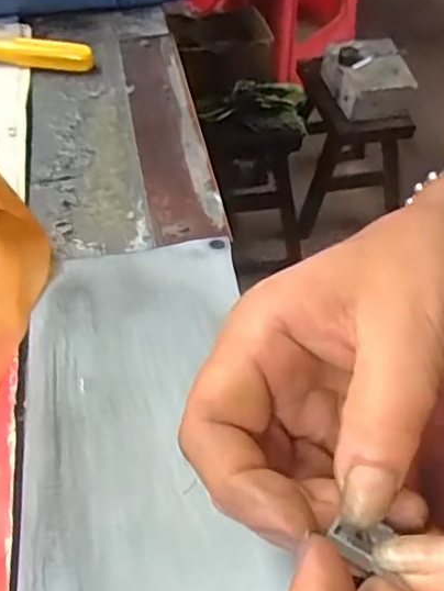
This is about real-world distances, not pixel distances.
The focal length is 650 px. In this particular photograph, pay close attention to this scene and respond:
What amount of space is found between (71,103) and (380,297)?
285mm

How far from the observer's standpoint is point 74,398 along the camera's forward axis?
0.256 metres

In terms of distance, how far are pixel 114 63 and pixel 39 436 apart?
0.281 m

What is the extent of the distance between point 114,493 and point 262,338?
0.087 metres

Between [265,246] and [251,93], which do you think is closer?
[251,93]

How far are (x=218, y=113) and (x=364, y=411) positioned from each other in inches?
35.21

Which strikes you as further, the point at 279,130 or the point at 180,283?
the point at 279,130

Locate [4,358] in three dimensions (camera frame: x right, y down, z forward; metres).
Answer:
(-0.091, 0.027, 0.272)

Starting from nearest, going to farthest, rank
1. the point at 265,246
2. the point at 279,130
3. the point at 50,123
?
the point at 50,123 → the point at 279,130 → the point at 265,246

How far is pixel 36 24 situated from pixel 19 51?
0.052 m

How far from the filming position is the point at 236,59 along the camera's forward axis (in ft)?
4.127

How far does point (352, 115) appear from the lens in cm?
117.4

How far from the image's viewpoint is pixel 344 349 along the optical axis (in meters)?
0.189

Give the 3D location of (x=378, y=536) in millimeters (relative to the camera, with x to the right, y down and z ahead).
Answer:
(41, 63, 168)

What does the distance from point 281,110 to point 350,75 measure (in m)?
0.199

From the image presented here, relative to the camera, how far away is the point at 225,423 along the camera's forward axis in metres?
0.175

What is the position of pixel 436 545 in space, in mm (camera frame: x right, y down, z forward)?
(52, 61, 156)

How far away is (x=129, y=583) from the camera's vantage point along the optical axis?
0.206 metres

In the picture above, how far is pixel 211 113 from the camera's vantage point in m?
1.009

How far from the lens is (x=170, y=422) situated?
24.7 cm

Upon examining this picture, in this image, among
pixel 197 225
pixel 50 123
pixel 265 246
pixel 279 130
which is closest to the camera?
pixel 197 225

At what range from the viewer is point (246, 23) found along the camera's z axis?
1240 mm

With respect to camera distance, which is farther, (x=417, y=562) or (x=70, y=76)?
(x=70, y=76)
